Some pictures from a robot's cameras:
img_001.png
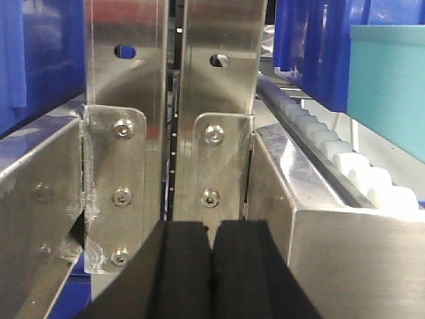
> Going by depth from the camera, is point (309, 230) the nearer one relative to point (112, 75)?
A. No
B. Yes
B. Yes
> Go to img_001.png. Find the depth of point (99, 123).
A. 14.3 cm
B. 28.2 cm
B. 28.2 cm
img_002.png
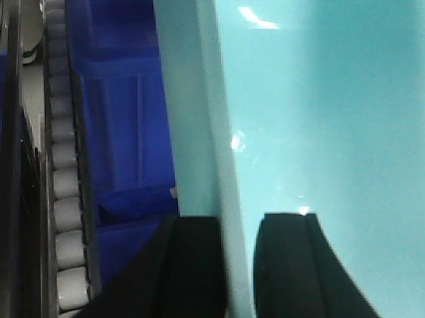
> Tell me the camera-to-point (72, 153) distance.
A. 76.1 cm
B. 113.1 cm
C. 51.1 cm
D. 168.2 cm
C. 51.1 cm
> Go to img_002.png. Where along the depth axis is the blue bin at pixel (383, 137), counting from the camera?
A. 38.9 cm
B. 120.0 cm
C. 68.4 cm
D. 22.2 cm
D. 22.2 cm
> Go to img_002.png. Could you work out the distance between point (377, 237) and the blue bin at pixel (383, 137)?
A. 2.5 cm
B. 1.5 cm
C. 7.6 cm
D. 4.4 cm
D. 4.4 cm
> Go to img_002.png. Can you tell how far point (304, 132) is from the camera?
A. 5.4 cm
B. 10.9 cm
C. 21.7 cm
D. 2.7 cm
C. 21.7 cm
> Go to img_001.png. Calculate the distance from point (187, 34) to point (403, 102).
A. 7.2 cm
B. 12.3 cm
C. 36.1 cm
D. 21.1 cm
D. 21.1 cm
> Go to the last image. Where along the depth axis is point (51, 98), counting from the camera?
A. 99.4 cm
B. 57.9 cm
B. 57.9 cm
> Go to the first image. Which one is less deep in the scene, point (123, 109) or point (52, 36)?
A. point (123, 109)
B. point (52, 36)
A. point (123, 109)
